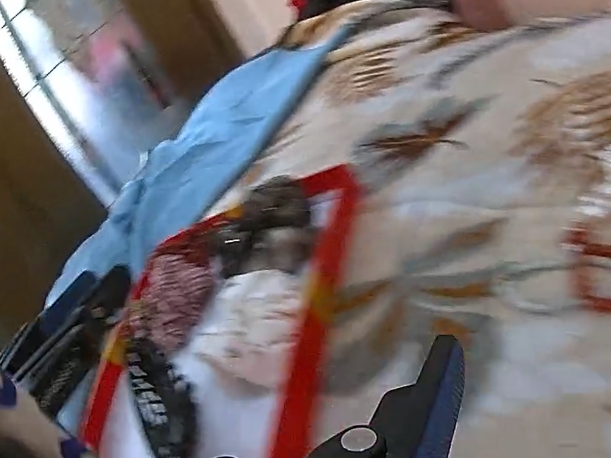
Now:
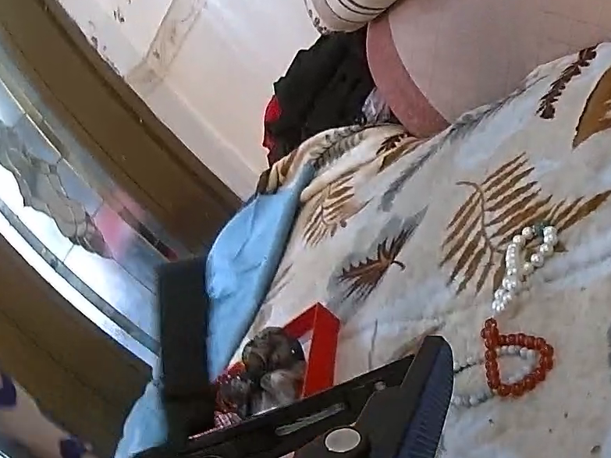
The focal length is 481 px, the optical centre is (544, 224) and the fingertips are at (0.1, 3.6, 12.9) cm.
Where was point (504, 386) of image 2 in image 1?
[592, 300]
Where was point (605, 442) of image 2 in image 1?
out of view
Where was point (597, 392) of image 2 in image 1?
out of view
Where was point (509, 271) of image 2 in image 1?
[608, 177]
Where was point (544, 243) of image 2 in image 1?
out of view
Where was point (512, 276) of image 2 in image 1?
out of view
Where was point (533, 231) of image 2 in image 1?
out of view
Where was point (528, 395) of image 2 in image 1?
out of view
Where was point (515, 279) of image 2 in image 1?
out of view
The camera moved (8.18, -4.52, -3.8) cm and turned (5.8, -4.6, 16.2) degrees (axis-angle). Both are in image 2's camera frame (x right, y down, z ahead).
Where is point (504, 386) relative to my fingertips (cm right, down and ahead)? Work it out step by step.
Same point in image 1: (592, 300)
Lens distortion: small
Without the rotation = (592, 300) rotated by (-5.8, 4.6, -16.2) degrees = (659, 329)
Shift in x = 659 − 504 = 155 px
Pixels from centre = 659 − 544 = 115 px
Depth = (focal length × move right − pixels from centre × move ahead) / shift = (481 × 8.18 − 115 × (-3.8)) / 155 = (3934.58 − (-437)) / 155 = 4371.58 / 155 = 28.2 cm
Right of the camera ≈ -2.4 cm
Down from the camera ≈ 10.0 cm
From the fingertips = (right, down, depth) − fingertips = (-2.4, 10.0, 28.2) − (0.1, 3.6, 12.9) = (-2.5, 6.4, 15.3) cm
Between the fingers? no
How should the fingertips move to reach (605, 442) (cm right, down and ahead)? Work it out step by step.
Same point in image 1: out of view, so can't triangulate
Depth by eye ≈ 21.4 cm
Right of the camera ≈ 3.0 cm
Down from the camera ≈ 10.5 cm
From the fingertips = (right, down, depth) − fingertips = (3.0, 10.5, 21.4) − (0.1, 3.6, 12.9) = (2.9, 6.9, 8.5) cm
Between the fingers? no
